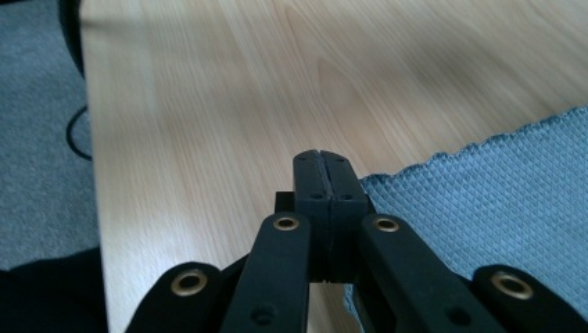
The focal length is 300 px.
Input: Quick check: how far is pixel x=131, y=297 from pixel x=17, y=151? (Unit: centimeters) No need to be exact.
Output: roughly 100 centimeters
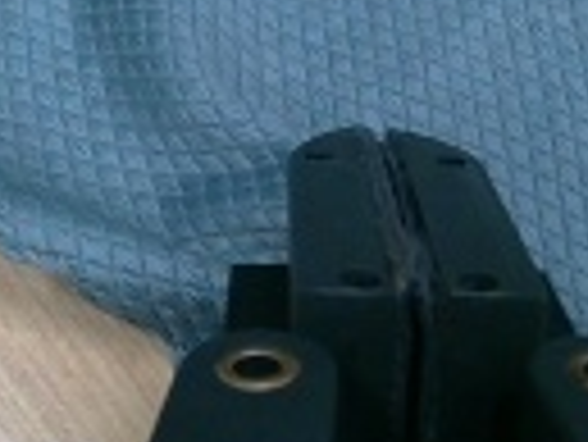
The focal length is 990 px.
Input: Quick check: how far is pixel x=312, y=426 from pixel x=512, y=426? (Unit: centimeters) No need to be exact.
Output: roughly 2 centimeters
